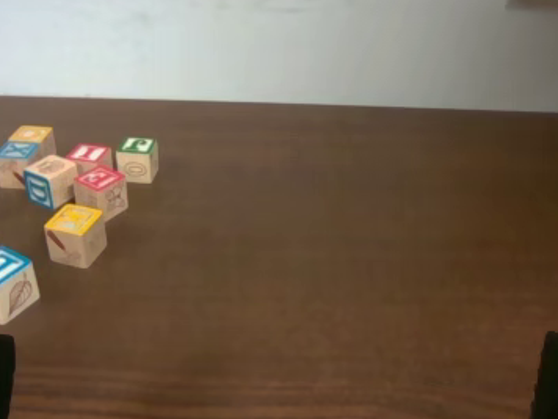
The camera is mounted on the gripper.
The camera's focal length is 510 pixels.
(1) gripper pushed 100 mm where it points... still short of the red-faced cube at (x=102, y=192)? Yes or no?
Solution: Yes.
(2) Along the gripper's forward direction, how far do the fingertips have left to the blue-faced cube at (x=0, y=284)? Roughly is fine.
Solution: Roughly 168 mm.
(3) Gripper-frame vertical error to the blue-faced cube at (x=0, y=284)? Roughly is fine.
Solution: 119 mm down.
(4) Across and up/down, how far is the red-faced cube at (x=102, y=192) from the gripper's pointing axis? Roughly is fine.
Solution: 115 mm to the left, 114 mm down.
